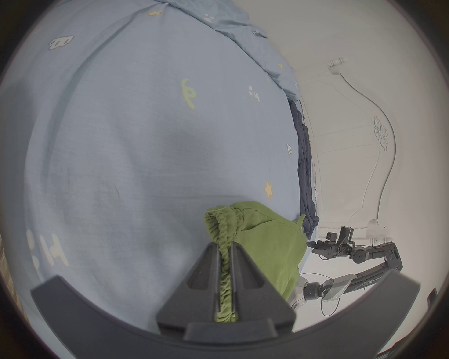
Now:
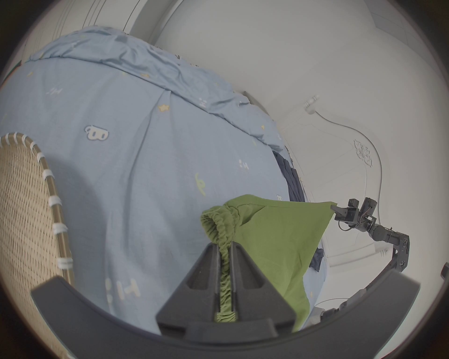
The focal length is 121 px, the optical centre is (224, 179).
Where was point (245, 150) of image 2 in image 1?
[257, 80]
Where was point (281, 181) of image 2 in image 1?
[293, 132]
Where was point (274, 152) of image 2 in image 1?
[289, 99]
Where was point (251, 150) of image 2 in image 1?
[264, 85]
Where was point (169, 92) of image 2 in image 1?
[166, 4]
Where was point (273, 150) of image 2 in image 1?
[287, 97]
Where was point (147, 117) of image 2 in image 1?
[128, 18]
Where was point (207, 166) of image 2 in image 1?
[203, 74]
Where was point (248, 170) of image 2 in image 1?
[259, 102]
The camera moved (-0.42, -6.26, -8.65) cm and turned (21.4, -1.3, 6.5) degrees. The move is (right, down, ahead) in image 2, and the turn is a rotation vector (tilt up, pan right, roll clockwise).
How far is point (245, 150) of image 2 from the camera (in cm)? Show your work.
In image 1: (257, 80)
Lens distortion: too large to triangulate
Depth by eye ~ 47.6 cm
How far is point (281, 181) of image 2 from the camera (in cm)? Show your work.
In image 1: (293, 132)
Lens distortion: too large to triangulate
Depth by eye ~ 58.9 cm
